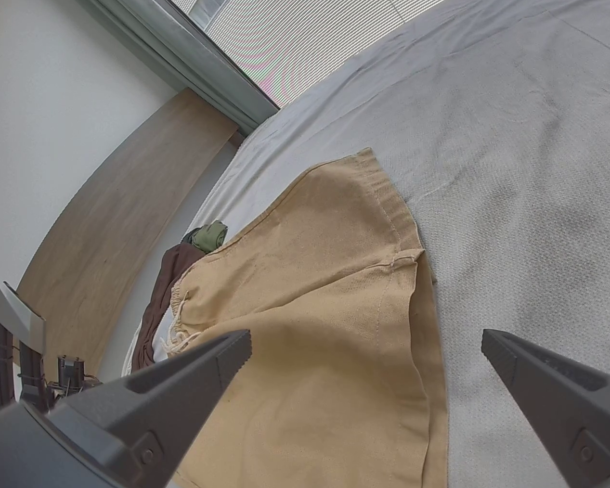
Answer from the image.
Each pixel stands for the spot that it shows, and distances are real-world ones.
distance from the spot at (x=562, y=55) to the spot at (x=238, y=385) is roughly 51.9 centimetres
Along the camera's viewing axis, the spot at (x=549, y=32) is 14.9 centimetres out.
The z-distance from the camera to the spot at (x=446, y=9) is 47.5 centimetres.
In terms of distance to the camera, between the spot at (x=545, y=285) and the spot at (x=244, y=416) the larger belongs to the spot at (x=244, y=416).
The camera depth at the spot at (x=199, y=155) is 122.1 centimetres.
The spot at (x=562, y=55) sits 12.7 centimetres from the camera.
